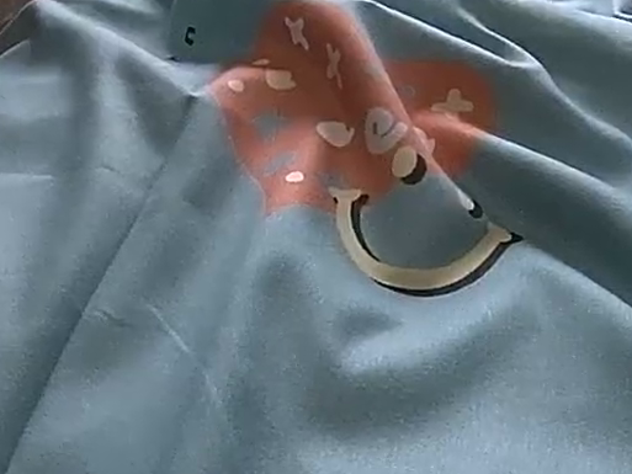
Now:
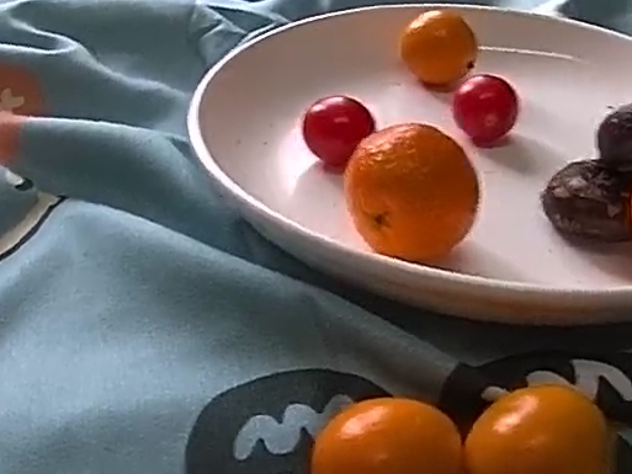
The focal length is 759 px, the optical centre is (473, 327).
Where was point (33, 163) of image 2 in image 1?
[485, 187]
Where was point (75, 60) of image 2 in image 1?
[537, 81]
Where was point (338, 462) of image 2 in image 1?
out of view
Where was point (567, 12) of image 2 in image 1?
out of view
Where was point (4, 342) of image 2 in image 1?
[464, 408]
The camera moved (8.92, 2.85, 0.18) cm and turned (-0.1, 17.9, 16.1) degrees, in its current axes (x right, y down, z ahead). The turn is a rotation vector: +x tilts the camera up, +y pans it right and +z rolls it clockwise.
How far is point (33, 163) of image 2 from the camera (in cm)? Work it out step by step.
In image 1: (485, 187)
Lens distortion: too large to triangulate
Depth: about 28.3 cm
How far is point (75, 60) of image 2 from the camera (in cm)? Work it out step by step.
In image 1: (537, 81)
Lens distortion: too large to triangulate
Depth: about 31.4 cm
